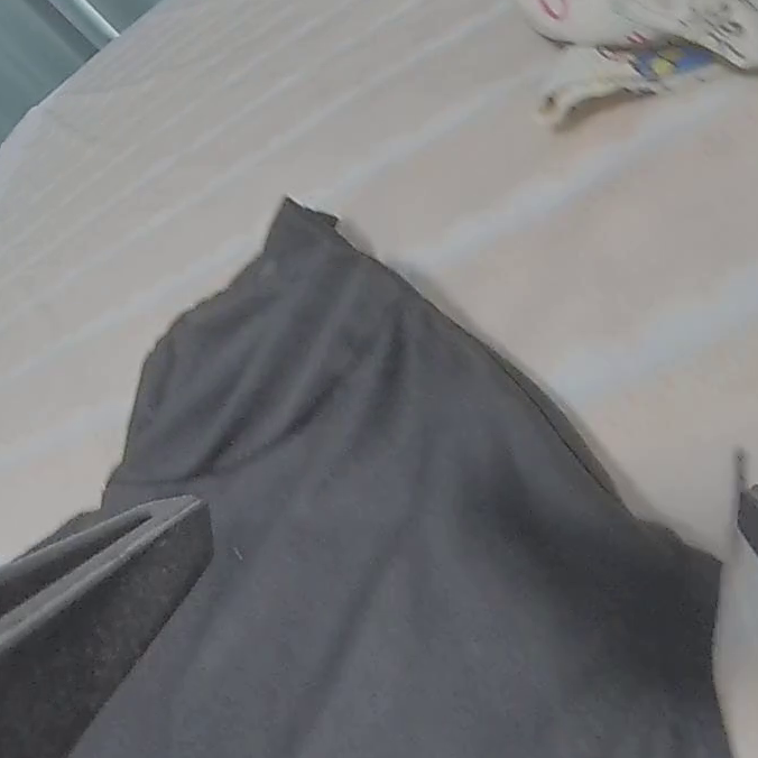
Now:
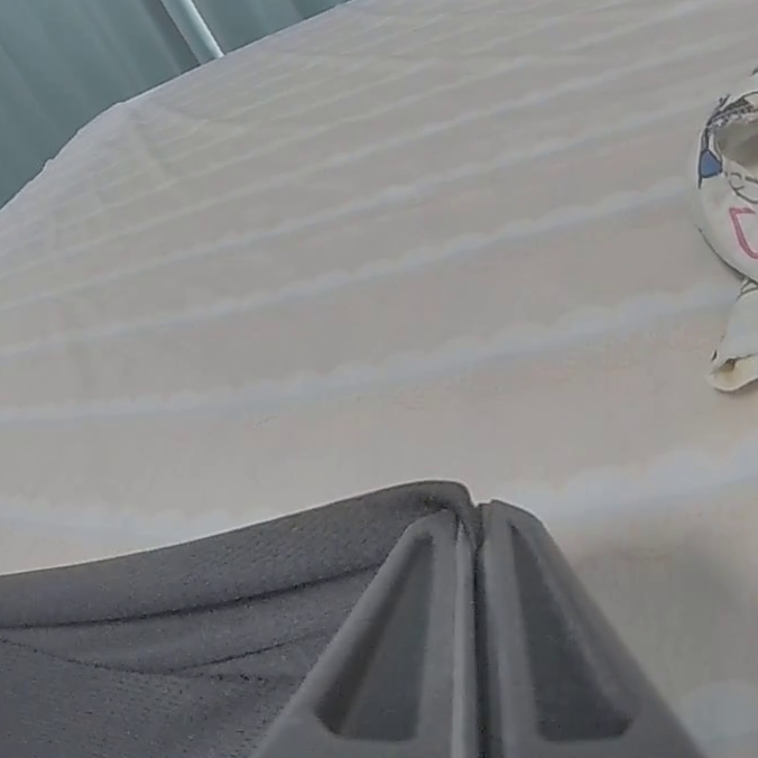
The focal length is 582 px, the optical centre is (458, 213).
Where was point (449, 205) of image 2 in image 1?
[330, 77]
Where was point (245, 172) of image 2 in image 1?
[158, 117]
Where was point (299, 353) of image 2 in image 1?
[224, 227]
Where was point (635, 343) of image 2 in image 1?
[484, 122]
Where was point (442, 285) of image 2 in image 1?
[330, 135]
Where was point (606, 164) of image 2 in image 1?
[454, 4]
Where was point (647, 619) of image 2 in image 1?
[517, 312]
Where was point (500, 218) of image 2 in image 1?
[372, 71]
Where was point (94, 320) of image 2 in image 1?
[53, 280]
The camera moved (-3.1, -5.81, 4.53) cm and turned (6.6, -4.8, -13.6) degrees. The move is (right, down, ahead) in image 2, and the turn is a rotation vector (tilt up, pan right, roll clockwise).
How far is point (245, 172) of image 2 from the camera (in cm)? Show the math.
Same point in image 1: (158, 117)
Lens distortion: too large to triangulate
Estimated depth ≈ 54.6 cm
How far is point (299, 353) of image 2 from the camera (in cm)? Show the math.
Same point in image 1: (224, 227)
Lens distortion: too large to triangulate
Estimated depth ≈ 30.5 cm
